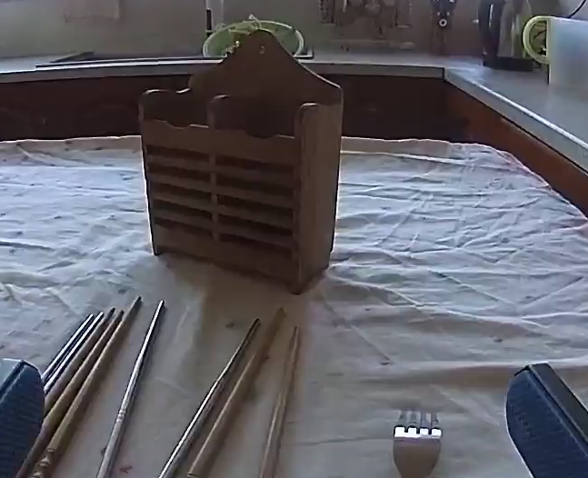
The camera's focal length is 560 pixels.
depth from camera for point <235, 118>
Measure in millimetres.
367 millimetres.
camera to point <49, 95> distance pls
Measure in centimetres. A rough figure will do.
144 centimetres.
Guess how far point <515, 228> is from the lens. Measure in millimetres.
416 millimetres.
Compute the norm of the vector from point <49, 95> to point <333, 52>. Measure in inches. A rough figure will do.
33 inches.
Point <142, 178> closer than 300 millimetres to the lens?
No.
